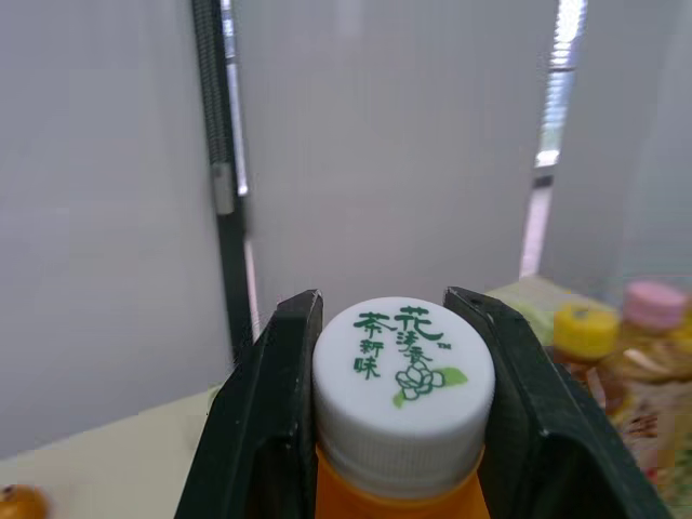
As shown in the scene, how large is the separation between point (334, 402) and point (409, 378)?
12 millimetres

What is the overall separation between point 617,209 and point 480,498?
1037 mm

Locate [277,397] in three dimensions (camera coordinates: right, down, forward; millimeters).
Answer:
(-10, 20, 61)

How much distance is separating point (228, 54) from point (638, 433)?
597 millimetres

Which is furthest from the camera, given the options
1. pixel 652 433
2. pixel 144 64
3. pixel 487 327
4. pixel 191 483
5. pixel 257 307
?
pixel 257 307

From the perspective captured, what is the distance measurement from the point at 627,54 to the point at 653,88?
0.281ft

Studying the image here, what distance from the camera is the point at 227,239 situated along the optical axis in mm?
679

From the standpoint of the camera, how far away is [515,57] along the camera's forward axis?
0.812m

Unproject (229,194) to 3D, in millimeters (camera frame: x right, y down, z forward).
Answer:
(-180, -99, 648)

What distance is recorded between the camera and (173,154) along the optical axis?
59.3 cm

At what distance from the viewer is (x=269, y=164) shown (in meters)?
0.672

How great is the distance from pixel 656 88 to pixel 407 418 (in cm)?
101.4

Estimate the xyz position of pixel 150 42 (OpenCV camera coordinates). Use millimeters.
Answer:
(-249, -273, 532)

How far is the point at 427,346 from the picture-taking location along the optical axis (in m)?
0.073

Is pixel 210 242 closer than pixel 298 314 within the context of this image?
No

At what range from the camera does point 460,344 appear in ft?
0.240

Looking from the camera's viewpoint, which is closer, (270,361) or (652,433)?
(270,361)

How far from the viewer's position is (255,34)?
58.7cm

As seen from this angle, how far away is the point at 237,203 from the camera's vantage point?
0.663 metres

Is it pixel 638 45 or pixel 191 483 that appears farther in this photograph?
pixel 638 45

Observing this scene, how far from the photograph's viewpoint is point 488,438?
72 mm

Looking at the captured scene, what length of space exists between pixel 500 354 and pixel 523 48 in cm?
90.9

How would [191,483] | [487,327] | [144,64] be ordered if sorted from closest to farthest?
1. [191,483]
2. [487,327]
3. [144,64]
